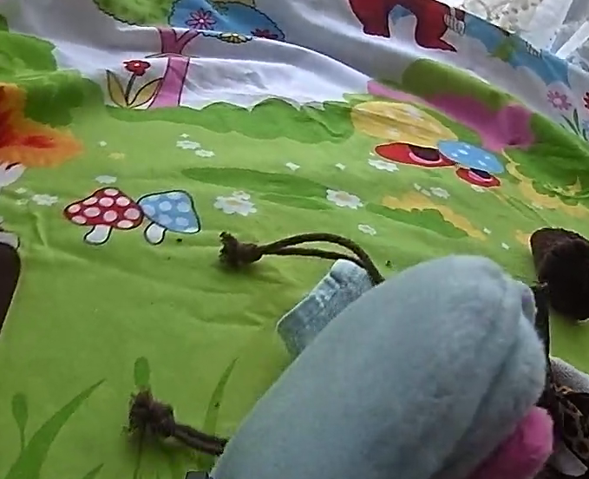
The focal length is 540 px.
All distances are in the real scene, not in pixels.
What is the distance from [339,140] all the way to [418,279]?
0.267m

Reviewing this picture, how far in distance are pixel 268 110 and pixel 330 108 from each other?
46 millimetres

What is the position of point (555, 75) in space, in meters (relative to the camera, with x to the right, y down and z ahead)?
(0.276, -0.185, 0.505)

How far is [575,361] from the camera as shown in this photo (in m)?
0.252

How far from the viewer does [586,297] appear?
26.6 centimetres

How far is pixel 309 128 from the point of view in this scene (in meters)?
0.350

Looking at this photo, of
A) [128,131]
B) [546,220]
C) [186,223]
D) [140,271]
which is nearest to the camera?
[140,271]

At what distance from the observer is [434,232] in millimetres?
298

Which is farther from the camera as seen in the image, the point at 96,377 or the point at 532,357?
the point at 96,377

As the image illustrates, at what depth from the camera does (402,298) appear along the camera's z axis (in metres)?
0.090

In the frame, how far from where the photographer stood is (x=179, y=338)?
0.663ft

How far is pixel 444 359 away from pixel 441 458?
0.048ft

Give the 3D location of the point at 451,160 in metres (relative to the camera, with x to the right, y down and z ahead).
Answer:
(0.112, -0.059, 0.372)

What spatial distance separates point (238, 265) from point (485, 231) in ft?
0.531

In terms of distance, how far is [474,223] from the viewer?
31.8 centimetres

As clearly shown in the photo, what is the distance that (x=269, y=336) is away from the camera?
21.3 cm

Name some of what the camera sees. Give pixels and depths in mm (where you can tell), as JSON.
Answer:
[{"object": "green cartoon cloth", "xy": [37, 407], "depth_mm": 166}, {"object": "brown cord", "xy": [289, 251]}]

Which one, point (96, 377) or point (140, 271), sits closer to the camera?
point (96, 377)
